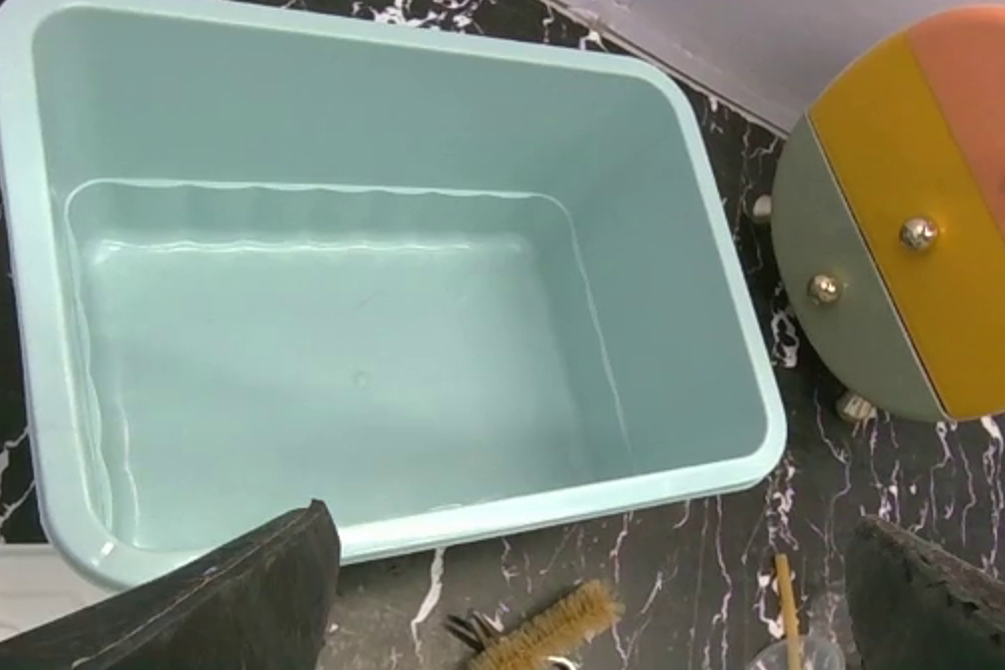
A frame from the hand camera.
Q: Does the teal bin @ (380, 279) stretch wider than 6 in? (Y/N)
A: Y
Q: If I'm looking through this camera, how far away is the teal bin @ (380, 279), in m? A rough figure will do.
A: Somewhere near 0.47 m.
